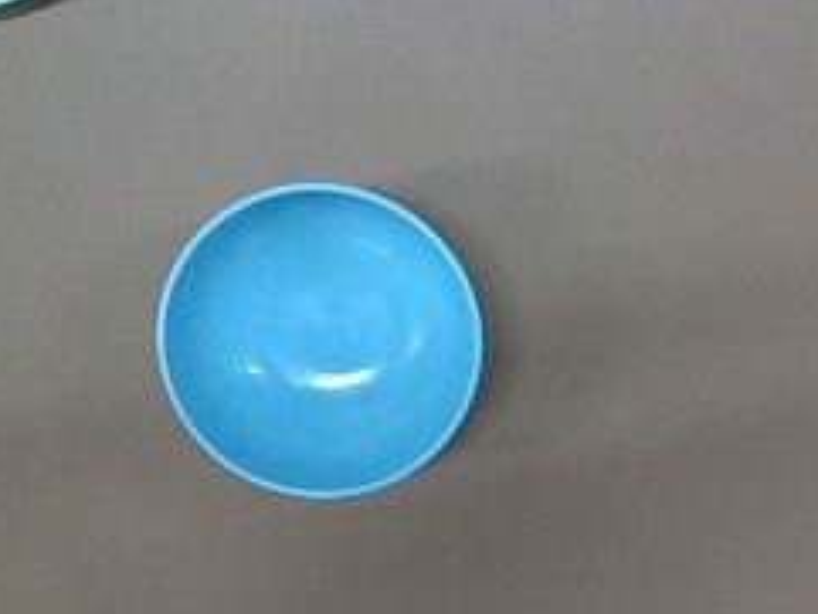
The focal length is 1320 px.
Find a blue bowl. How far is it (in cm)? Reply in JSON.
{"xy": [324, 334], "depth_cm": 59.4}
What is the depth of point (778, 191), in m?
0.598
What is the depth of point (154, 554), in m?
0.621
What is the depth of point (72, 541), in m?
0.618
